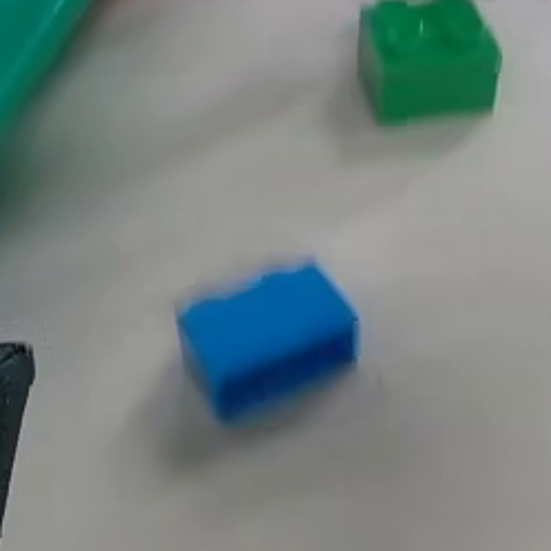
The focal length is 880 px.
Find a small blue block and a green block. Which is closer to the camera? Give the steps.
Small blue block: at (262, 341), depth ≈ 17.3 cm
Green block: at (430, 56), depth ≈ 23.1 cm
Compare the depths: 17.3 < 23.1
Answer: small blue block
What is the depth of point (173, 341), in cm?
19.5
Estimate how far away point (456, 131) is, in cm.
23.8
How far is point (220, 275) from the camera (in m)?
0.208
